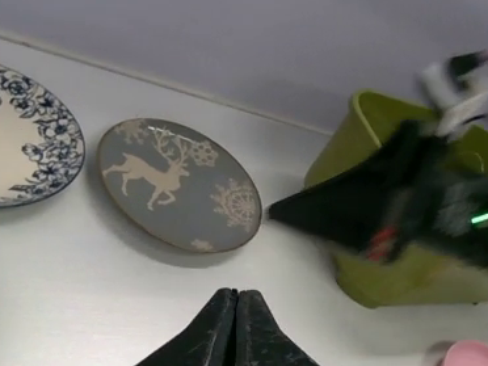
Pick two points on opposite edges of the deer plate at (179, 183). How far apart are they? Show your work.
Real size ≈ 21.1 cm
Edges: (103, 135), (253, 236)
Size in pixels = √((253 - 103)² + (236 - 135)²) = 181 px
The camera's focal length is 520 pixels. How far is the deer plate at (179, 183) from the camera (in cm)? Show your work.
Distance = focal length · real size / size in pixels = 520 · 21.1 / 181 = 60.6 cm
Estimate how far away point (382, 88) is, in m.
0.891
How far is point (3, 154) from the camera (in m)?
0.517
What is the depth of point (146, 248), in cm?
54.5
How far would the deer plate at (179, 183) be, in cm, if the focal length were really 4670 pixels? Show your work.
Distance = focal length · real size / size in pixels = 4670 · 21.1 / 181 = 544.4 cm
